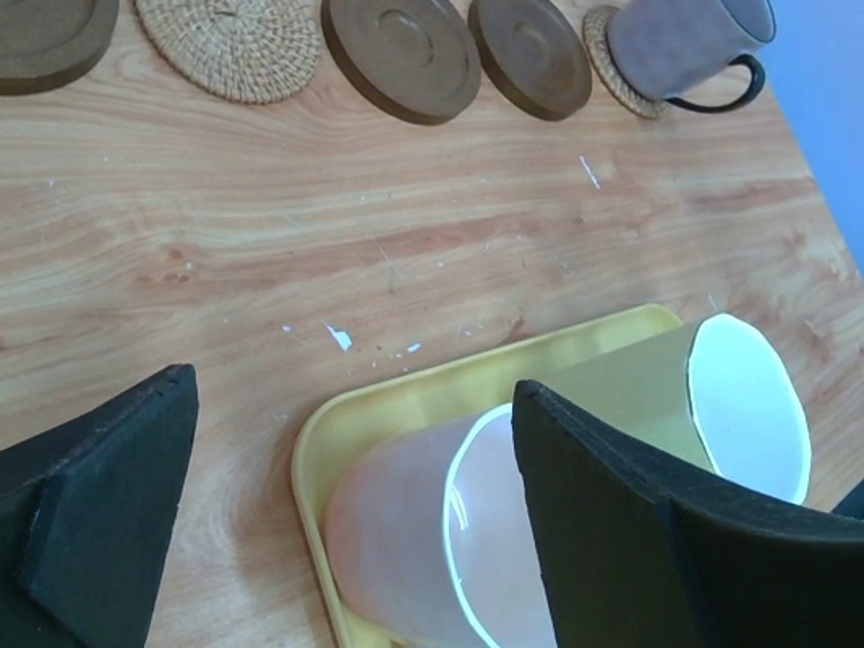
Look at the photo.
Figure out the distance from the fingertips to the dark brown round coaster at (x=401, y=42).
around 29.1 centimetres
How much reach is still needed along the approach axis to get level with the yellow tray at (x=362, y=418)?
around 6.5 centimetres
